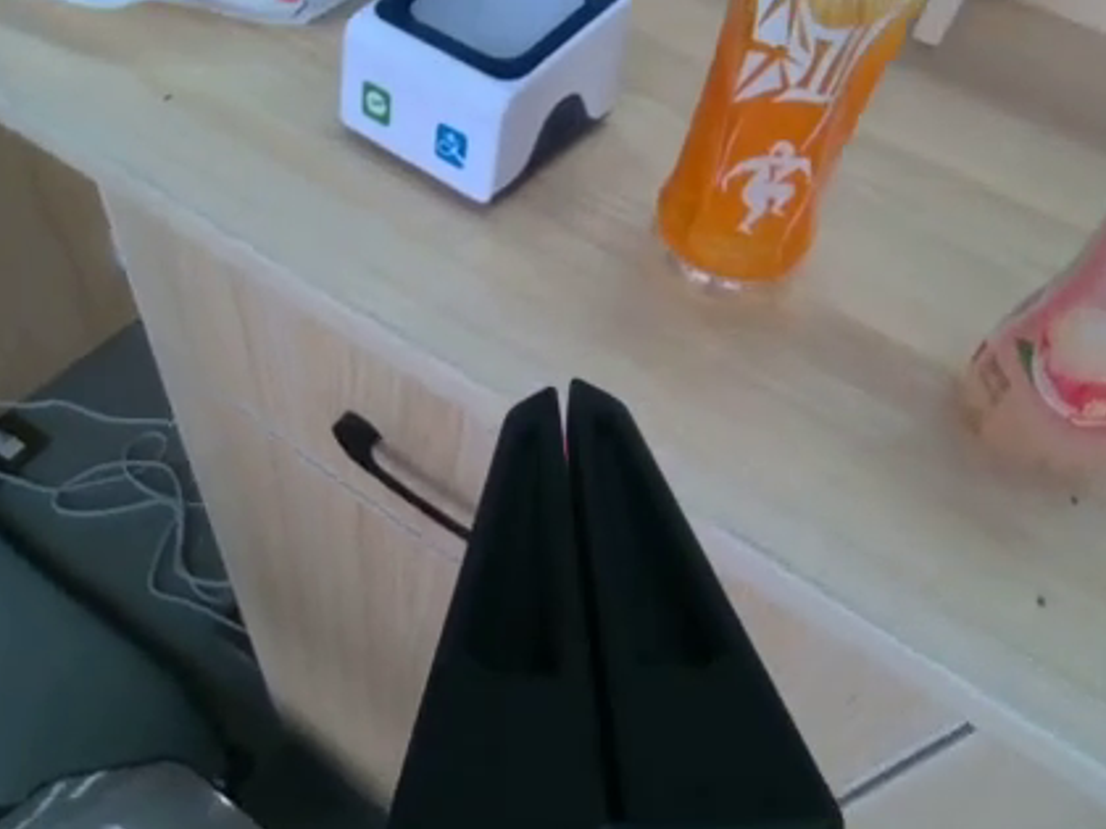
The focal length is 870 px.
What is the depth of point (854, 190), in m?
0.452
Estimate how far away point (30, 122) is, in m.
0.434
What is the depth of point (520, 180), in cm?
43.7
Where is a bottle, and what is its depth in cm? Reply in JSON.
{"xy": [817, 27], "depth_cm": 28.9}
